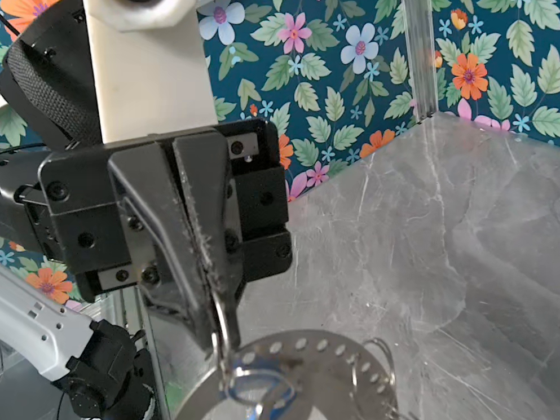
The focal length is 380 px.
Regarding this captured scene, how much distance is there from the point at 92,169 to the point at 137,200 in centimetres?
3.6

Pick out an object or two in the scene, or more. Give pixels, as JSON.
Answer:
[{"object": "keyring", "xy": [334, 364]}]

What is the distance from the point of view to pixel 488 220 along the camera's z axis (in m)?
0.582

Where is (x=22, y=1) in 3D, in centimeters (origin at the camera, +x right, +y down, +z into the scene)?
(-37.7, -28.5, 54.5)

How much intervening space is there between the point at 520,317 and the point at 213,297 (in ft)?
1.527

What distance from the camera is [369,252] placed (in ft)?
1.995

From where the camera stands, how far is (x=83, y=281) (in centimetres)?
16.6

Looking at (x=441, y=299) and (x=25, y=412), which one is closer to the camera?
(x=441, y=299)

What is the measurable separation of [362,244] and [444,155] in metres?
0.254

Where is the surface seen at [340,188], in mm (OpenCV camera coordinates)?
(120, -39, 765)

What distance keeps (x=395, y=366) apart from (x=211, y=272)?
1.343ft

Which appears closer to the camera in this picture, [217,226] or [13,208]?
[217,226]

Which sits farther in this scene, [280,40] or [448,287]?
[280,40]

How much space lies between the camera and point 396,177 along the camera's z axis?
0.733m

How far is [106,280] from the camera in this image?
168 millimetres

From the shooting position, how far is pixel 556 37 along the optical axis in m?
0.611

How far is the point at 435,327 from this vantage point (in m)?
0.474

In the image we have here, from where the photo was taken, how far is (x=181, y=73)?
15.9cm
